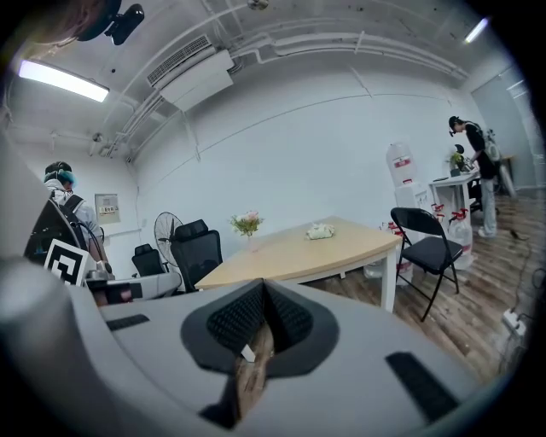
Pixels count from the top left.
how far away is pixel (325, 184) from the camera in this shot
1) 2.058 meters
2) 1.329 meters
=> 2)
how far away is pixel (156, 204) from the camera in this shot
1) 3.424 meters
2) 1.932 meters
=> 2)
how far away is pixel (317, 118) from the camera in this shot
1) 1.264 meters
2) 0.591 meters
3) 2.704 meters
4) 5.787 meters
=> 1)
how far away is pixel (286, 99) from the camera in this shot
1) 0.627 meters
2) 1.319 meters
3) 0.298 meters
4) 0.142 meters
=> 2)
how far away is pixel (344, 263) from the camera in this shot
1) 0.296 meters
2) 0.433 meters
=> 2)
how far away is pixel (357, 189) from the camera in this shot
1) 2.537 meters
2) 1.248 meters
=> 2)
